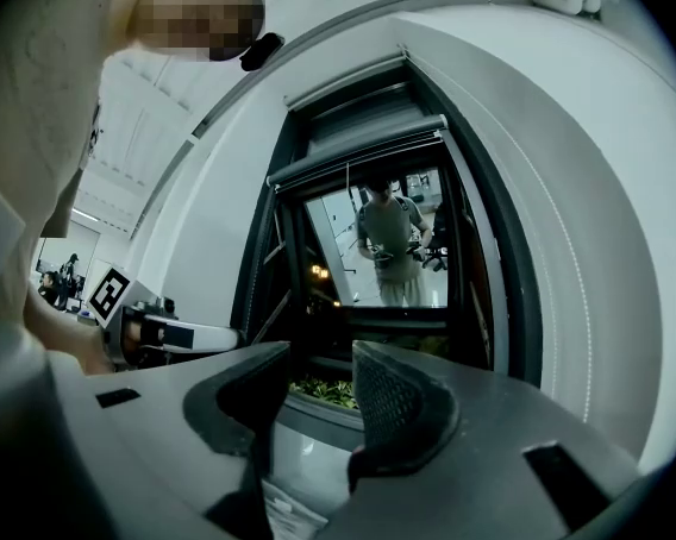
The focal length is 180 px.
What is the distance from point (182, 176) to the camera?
3.584 feet

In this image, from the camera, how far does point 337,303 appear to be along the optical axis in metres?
1.17

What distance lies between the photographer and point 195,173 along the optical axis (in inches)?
46.77

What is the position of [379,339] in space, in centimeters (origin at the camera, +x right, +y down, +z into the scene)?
(23.8, 39.9, 100.5)

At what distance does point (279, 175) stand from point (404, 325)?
98.9 centimetres

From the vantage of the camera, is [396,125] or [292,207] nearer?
[396,125]

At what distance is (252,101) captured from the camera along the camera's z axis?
655 millimetres

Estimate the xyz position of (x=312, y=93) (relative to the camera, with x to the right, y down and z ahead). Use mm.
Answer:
(-135, -1094, 818)

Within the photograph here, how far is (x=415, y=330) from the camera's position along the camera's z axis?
0.93m

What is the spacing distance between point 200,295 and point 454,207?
33.19 inches

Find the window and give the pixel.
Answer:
(390,244)

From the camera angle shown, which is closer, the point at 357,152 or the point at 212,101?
the point at 357,152

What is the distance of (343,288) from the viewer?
120.6 centimetres

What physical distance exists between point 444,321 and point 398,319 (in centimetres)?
25.2

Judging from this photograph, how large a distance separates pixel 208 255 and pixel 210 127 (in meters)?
1.55

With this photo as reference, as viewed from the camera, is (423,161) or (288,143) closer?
(423,161)

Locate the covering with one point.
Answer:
(360,132)

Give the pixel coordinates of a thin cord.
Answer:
(348, 175)

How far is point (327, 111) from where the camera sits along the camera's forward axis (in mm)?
943

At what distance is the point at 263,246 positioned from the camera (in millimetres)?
680
